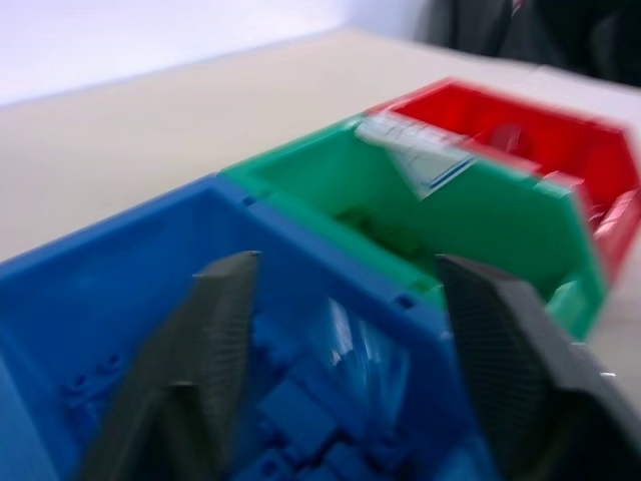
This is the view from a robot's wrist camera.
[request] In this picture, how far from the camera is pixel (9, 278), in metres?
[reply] 0.15
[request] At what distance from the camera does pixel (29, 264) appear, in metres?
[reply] 0.15
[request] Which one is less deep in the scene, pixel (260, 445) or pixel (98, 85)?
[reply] pixel (260, 445)
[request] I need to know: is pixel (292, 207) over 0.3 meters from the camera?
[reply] No
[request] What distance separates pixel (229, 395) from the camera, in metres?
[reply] 0.07
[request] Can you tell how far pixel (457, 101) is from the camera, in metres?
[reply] 0.34
